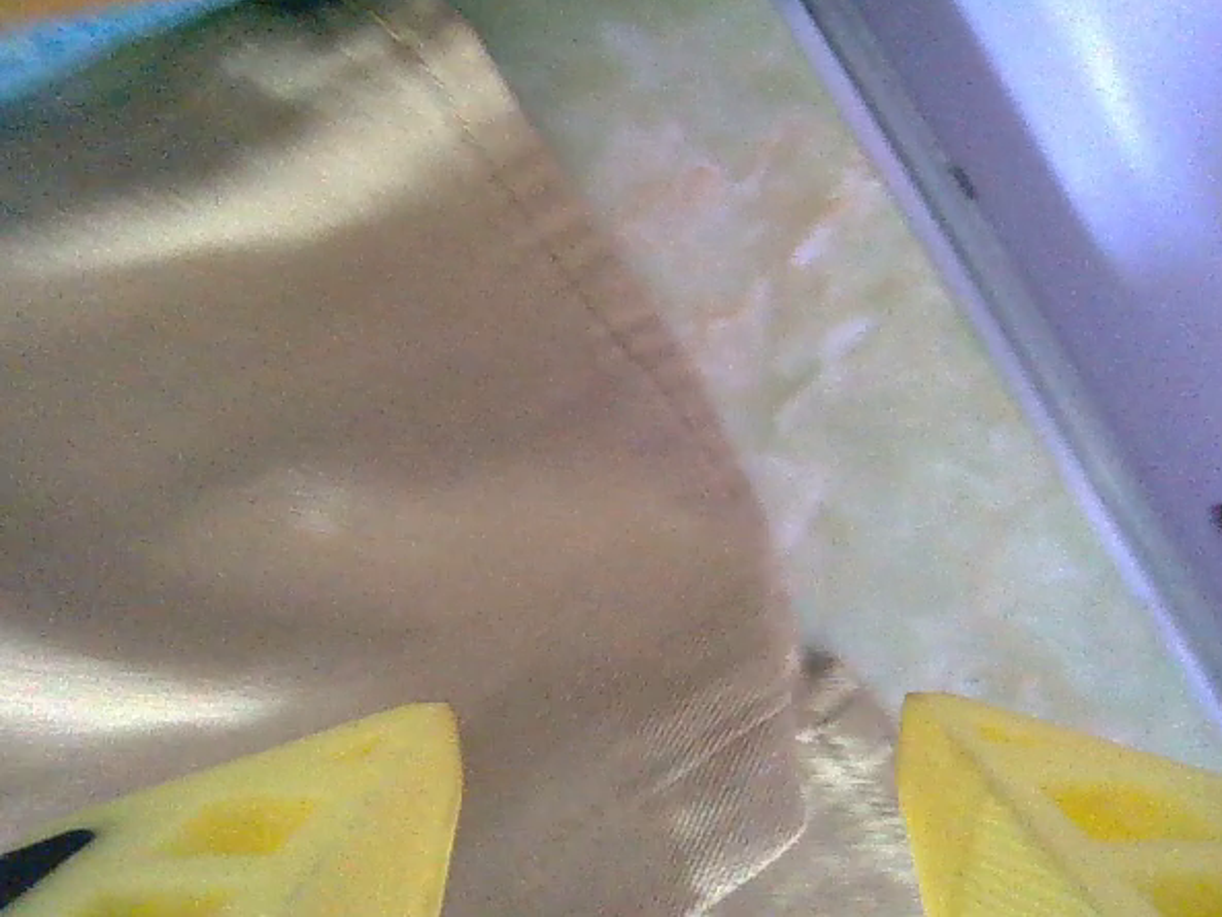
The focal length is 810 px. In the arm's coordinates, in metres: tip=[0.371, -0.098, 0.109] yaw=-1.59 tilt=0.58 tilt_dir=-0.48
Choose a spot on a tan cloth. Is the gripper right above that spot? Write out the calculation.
Tan cloth: at (359, 444)
Spot straight below the gripper: (559, 612)
Offset right in the image ≈ -0.044 m
Offset up in the image ≈ 0.039 m
Image right, in the arm's axes = (cos(yaw), sin(yaw)) = (cos(-1.59), sin(-1.59)) = (-0.019, -1.000)
Image up, in the arm's axes = (-sin(yaw), cos(yaw)) = (1.000, -0.019)
Move = offset right · image right + offset up · image up = -0.044 · (-0.019, -1.000) + 0.039 · (1.000, -0.019) = (0.040, 0.043) m
Goal = tip + move = (0.371, -0.098) + (0.040, 0.043) = (0.411, -0.055) m
Length of the move = √(0.040² + 0.043²) = 0.059 m
Lined up (within 0.02 m)? 0.059 ≥ 0.02, so no
